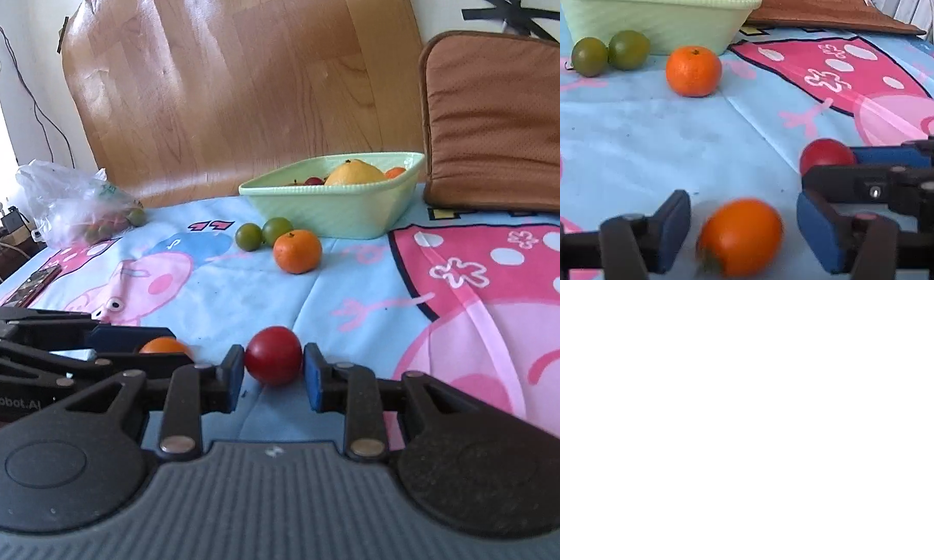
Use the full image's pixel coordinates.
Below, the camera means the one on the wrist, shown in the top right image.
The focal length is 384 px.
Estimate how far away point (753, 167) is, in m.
0.21
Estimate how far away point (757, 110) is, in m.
0.26
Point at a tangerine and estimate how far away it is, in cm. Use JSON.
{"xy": [693, 71], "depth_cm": 24.8}
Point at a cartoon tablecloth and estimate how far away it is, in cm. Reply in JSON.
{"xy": [647, 126], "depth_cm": 22.1}
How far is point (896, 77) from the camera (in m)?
0.39
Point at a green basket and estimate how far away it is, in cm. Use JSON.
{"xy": [658, 18], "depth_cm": 28.1}
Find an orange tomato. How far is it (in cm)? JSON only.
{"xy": [740, 236], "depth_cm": 14.0}
